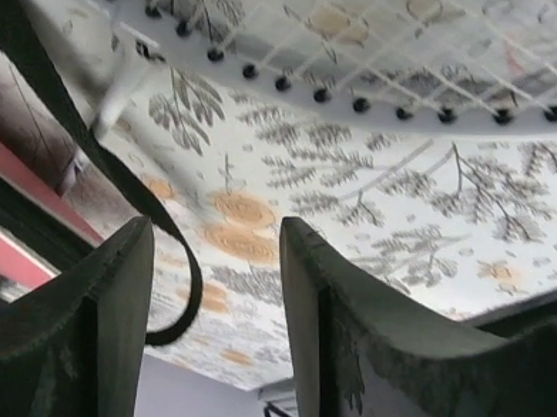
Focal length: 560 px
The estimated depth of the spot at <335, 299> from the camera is 3.6 inches.
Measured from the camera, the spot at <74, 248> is 8.7 inches away.
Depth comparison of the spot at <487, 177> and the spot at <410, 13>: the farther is the spot at <487, 177>.
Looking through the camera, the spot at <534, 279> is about 8.3 inches away.
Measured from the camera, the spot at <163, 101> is 6.7 inches away.
